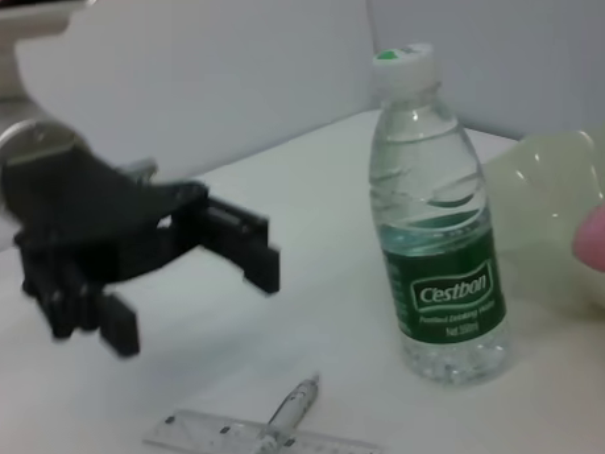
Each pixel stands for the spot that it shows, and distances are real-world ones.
The vector from the point at (83, 403) to the point at (448, 40) has a length of 49 cm.
Between the point at (240, 201) and the point at (96, 353), the distance is 26 cm.
Measured from the camera, the point at (96, 353) is 57 cm away.
Between the point at (398, 29) and the point at (525, 364), the object deeper in the scene is the point at (398, 29).
The z-distance from the camera to the point at (547, 52) is 66 cm.
The image puts the point at (240, 201) at a depth of 78 cm.
From the point at (398, 29) to the point at (547, 52) it is 24 cm.
